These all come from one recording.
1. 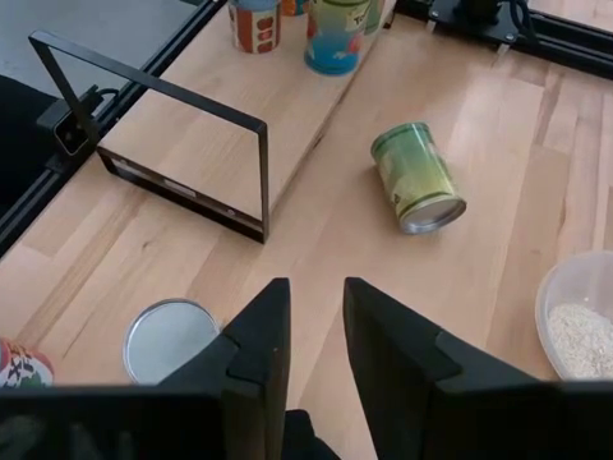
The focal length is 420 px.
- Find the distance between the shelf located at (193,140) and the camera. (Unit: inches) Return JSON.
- {"answer_in": 16.8}
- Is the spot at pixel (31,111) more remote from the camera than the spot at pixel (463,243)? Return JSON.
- {"answer": true}
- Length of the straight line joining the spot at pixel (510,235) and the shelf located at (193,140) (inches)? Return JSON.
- {"answer_in": 14.1}
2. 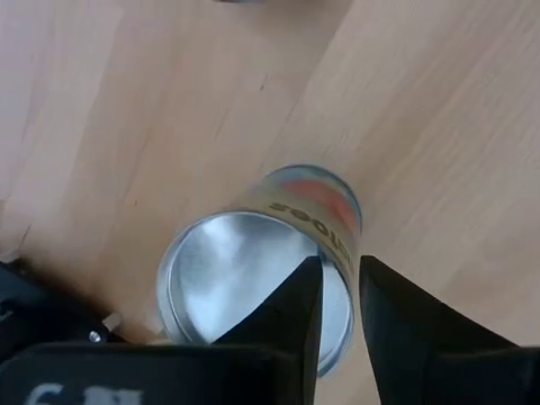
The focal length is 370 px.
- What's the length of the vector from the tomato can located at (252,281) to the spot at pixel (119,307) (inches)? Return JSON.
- {"answer_in": 9.4}
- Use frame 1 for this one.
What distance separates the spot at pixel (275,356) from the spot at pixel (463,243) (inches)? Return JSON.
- {"answer_in": 16.7}
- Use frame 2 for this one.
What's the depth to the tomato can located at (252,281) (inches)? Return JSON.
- {"answer_in": 5.0}
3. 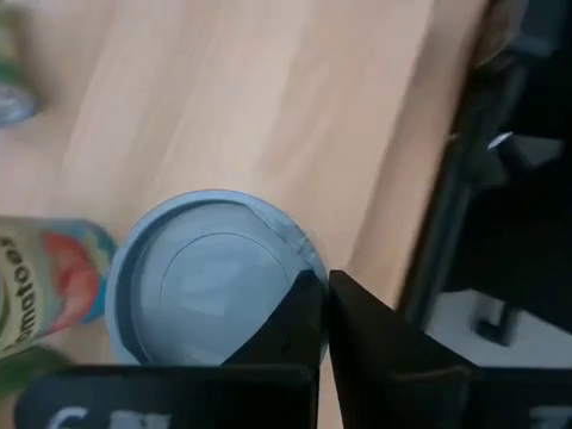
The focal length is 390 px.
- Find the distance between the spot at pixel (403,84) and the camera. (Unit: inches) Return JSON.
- {"answer_in": 9.3}
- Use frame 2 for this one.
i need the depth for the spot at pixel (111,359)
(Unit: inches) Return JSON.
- {"answer_in": 1.4}
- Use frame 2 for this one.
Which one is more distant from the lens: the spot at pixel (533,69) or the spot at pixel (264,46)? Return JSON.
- {"answer": "spot at pixel (264,46)"}
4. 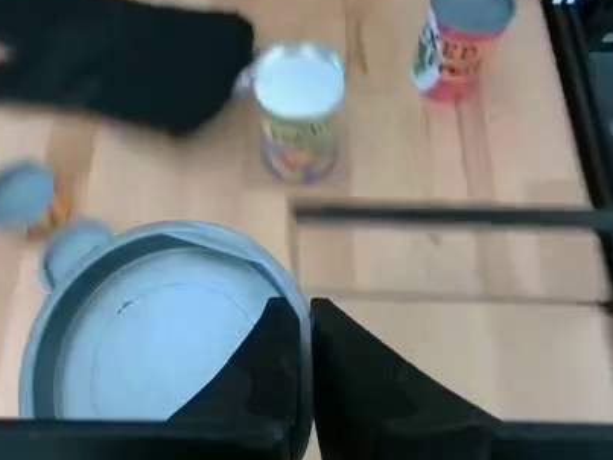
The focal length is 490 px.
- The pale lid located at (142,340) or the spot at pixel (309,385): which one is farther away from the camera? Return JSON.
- {"answer": "pale lid located at (142,340)"}
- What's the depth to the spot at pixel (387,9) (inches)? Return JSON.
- {"answer_in": 19.7}
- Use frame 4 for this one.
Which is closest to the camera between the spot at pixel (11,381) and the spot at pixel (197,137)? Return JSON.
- {"answer": "spot at pixel (11,381)"}
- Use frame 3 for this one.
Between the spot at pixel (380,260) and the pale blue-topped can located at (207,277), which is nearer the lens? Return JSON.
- {"answer": "pale blue-topped can located at (207,277)"}
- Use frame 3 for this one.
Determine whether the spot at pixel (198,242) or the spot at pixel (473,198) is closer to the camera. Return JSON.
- {"answer": "spot at pixel (198,242)"}
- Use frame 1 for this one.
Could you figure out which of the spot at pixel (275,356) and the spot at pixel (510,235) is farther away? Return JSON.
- {"answer": "spot at pixel (510,235)"}
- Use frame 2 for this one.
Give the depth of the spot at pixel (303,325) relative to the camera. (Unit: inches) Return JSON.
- {"answer_in": 2.5}
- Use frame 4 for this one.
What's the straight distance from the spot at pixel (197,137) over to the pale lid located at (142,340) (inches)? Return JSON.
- {"answer_in": 13.7}
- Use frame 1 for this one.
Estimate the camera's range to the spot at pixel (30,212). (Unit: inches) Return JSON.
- {"answer_in": 16.5}
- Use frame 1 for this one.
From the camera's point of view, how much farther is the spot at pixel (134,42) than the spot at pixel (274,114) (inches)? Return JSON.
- {"answer_in": 48.3}
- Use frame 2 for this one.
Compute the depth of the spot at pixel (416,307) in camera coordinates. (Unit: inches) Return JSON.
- {"answer_in": 2.7}
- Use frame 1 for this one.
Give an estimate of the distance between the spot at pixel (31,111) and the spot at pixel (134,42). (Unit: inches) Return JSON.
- {"answer_in": 52.4}
